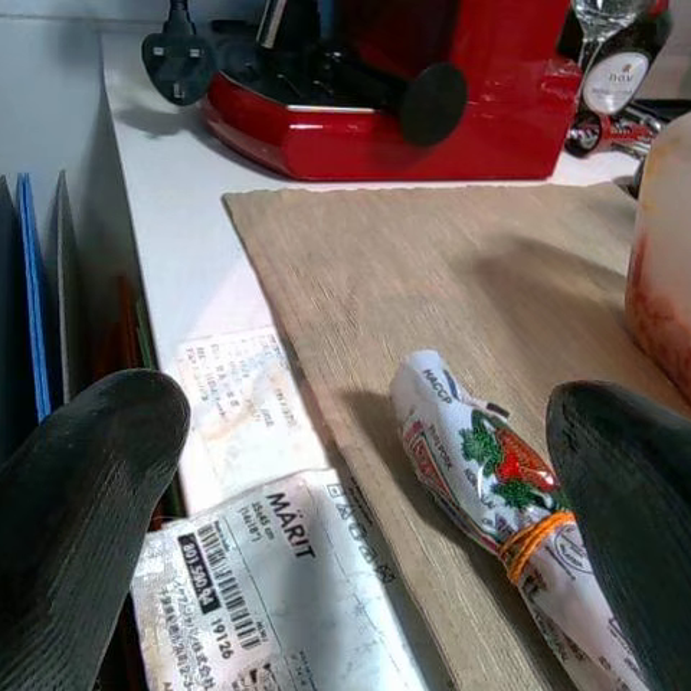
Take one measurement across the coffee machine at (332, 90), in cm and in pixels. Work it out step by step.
Actual size ≈ 29.1 cm
Endpoints: (159, 90), (577, 90)
Size in the image = 577 − 159 = 418 px
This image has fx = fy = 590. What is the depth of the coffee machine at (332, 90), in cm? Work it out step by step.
Distance = focal length × actual size / size in the image = 590 × 29.1 / 418 = 41.1 cm
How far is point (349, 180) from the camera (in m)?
0.390
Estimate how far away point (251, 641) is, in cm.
14.7
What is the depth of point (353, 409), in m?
0.219
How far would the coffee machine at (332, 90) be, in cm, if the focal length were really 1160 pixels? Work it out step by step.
Distance = focal length × actual size / size in the image = 1160 × 29.1 / 418 = 80.8 cm
